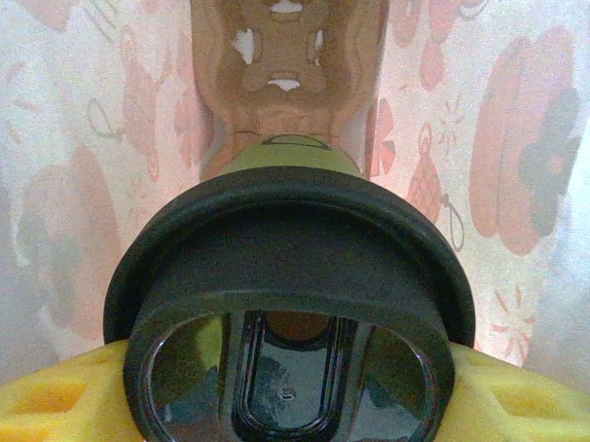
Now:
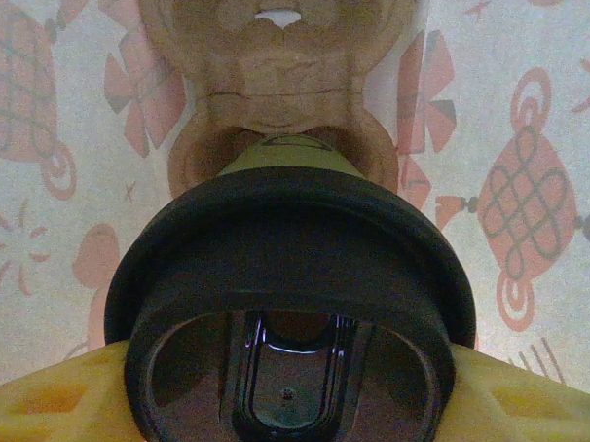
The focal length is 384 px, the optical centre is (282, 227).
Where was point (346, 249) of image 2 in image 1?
on the gripper
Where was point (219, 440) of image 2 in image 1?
moved
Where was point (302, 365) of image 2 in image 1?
moved
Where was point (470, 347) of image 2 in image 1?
on the gripper
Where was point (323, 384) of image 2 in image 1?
moved
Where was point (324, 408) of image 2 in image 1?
moved
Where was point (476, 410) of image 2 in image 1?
on the gripper
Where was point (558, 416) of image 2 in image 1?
on the gripper
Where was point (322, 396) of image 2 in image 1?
moved
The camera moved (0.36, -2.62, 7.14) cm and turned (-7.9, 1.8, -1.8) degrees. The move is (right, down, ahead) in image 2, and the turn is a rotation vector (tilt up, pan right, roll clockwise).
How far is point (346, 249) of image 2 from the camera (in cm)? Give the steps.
Match in image 1: it moves with the camera, so can't triangulate
Estimated depth ≈ 7.3 cm
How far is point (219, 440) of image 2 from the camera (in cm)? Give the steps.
Match in image 1: it moved, so can't triangulate
Estimated depth ≈ 8.5 cm
